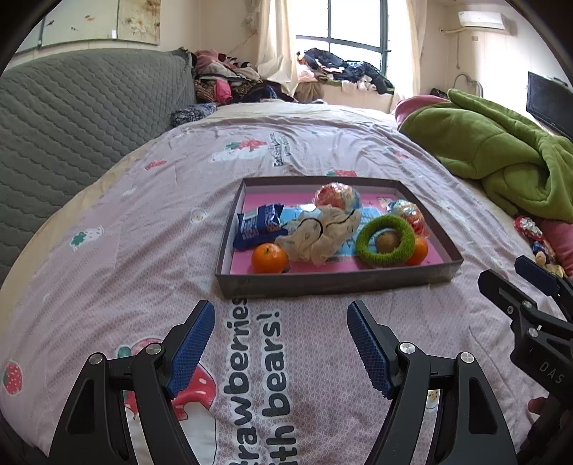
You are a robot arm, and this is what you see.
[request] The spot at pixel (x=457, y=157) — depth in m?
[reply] 0.527 m, roughly.
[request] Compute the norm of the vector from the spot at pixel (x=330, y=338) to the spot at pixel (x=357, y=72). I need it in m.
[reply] Around 3.094 m, point to point.
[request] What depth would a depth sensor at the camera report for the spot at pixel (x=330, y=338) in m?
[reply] Roughly 0.184 m.
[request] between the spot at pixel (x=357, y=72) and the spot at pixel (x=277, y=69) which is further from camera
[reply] The spot at pixel (x=357, y=72).
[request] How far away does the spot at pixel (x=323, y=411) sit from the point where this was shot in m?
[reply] Close to 0.137 m.
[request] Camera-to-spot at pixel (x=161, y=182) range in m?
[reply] Approximately 0.427 m.
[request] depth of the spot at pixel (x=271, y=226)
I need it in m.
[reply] Close to 0.263 m.
